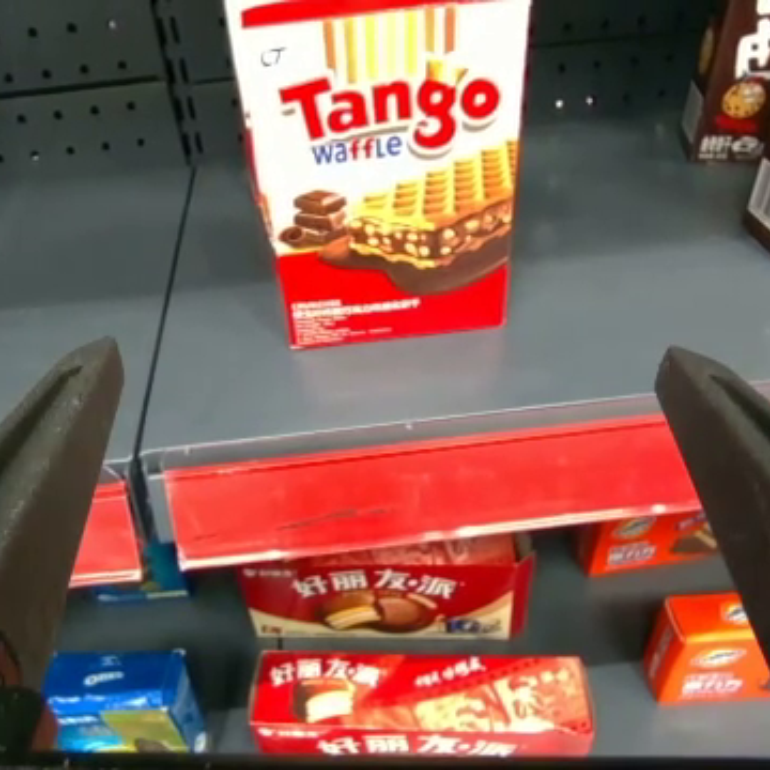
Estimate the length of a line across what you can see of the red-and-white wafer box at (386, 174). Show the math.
True size ≈ 10.6 cm
Endpoints: (253, 174), (516, 174)
Apparent size = 516 − 253 = 263 px
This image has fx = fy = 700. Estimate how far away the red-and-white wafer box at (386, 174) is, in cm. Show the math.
Distance from the camera = focal length × true size / apparent size = 700 × 10.6 / 263 = 28.2 cm
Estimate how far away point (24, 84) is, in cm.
45.1
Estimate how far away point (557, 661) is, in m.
0.503
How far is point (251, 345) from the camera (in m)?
0.319
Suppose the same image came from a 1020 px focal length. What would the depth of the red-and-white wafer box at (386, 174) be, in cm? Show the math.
Distance from the camera = focal length × true size / apparent size = 1020 × 10.6 / 263 = 41.1 cm
